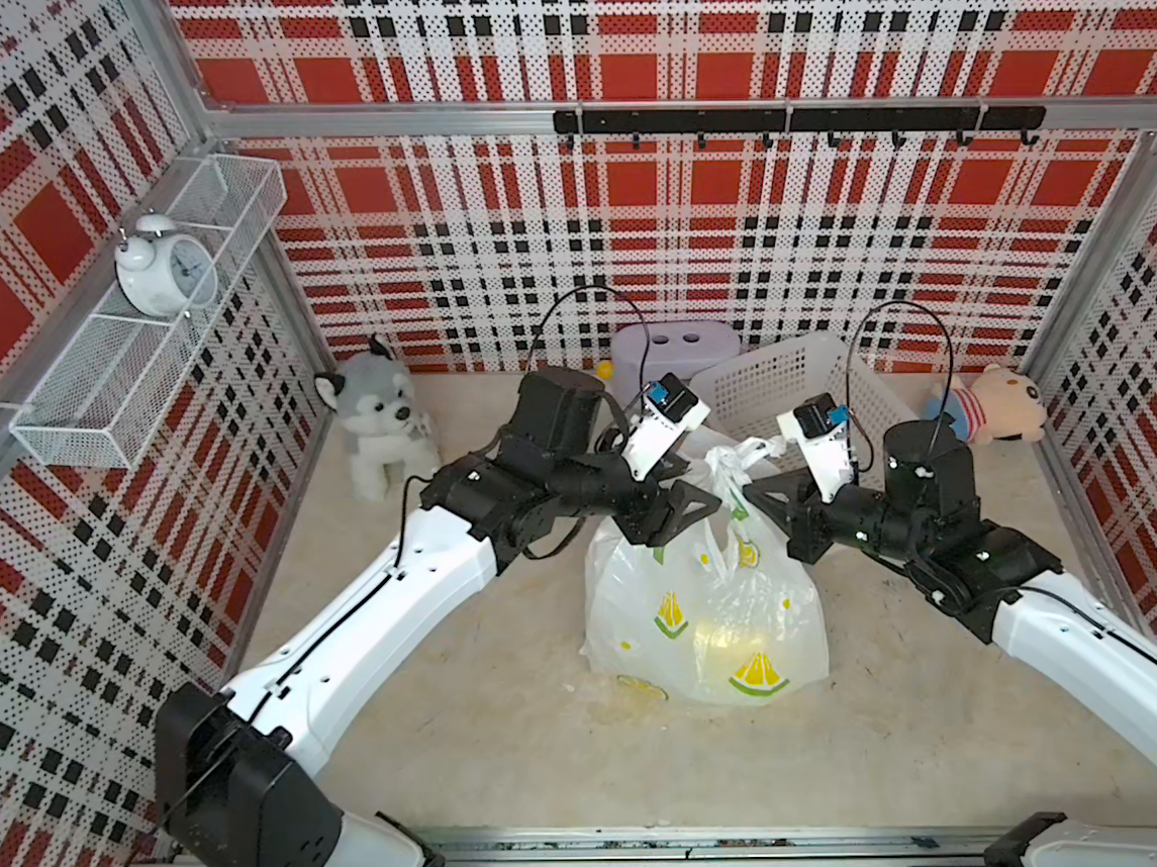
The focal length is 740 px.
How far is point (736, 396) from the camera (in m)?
1.14
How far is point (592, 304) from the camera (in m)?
1.19
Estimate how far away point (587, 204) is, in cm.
103.7
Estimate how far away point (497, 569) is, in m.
0.55
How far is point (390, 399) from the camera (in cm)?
97.4
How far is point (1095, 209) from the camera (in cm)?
104.0
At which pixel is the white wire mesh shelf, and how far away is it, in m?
(230, 202), 0.918 m
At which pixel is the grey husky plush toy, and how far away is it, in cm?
(392, 437), 100.9 cm
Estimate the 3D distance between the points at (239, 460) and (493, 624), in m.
0.42
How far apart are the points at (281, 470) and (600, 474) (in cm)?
72.0
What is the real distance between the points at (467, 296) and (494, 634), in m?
0.53
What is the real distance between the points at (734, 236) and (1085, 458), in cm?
64.1
